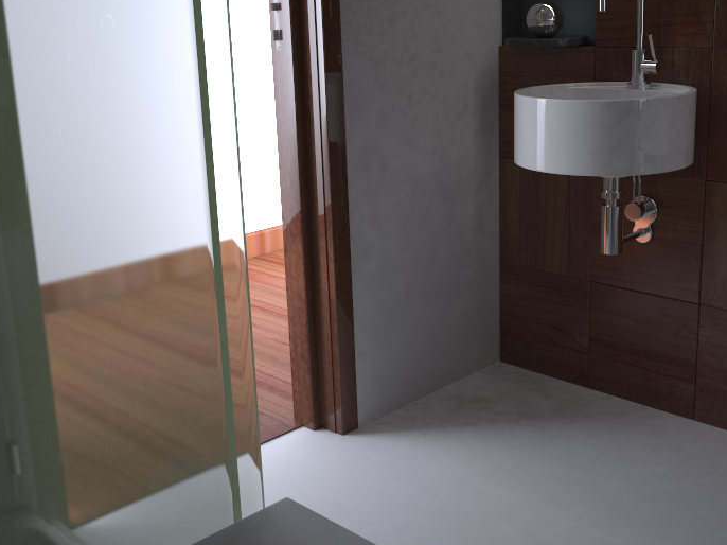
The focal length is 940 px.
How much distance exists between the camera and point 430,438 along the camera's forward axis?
243cm

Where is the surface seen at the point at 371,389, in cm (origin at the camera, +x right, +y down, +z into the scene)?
(2, 31, 251)

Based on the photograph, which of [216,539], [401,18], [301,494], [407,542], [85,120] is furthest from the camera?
[401,18]

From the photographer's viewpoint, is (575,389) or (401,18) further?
(575,389)

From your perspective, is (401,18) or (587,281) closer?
(401,18)

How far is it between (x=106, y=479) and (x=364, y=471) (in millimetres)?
1242

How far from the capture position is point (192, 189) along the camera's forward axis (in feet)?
3.62

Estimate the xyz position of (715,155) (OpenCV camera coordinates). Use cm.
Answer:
(85, -28, 225)

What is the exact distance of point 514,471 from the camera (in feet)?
7.38

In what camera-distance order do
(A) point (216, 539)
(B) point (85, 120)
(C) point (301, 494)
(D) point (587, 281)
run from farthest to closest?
(D) point (587, 281) → (C) point (301, 494) → (A) point (216, 539) → (B) point (85, 120)

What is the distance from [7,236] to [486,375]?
2.01 m

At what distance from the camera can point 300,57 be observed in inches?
88.0

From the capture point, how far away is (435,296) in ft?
8.63

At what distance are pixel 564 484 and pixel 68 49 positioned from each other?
161 centimetres

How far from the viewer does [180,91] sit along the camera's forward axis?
107 centimetres

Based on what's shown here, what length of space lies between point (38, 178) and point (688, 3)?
5.75ft

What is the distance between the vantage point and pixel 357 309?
242 centimetres

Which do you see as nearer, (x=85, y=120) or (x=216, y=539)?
(x=85, y=120)

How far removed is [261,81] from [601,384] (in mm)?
2113

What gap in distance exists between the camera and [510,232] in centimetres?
276

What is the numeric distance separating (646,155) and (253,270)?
2.21 metres

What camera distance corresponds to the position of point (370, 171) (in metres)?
2.36

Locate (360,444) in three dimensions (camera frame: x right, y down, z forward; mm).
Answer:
(-7, 437, 2410)
